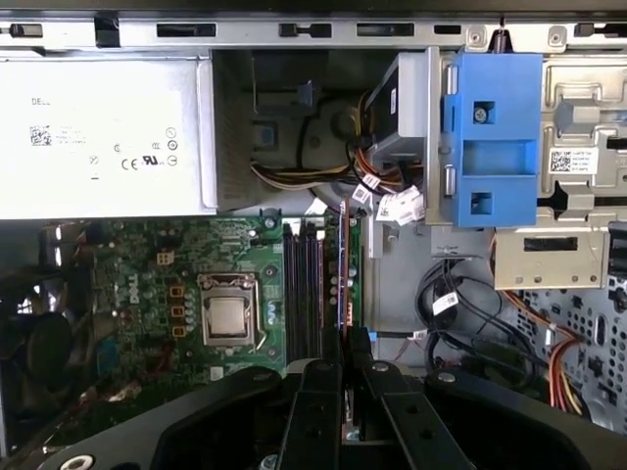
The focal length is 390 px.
The spot at (438, 128) is how far from the camera? No need to be exact.
189 mm

Estimate depth: the spot at (281, 45). No need to be exact.
180 mm

How much distance separates the camera from the spot at (451, 234)? No need to be exact.
301 mm

Camera distance of the spot at (107, 187)? No need to be exact.
193 mm

Is it the case that the spot at (281, 153) is closer to the camera than the spot at (240, 29)? Yes or no?
No

Give an estimate of the distance between the spot at (281, 45) and the spot at (107, 187). No need to be exact.
111 mm

Estimate the camera's range to the spot at (146, 244). No need to be exact.
340 mm

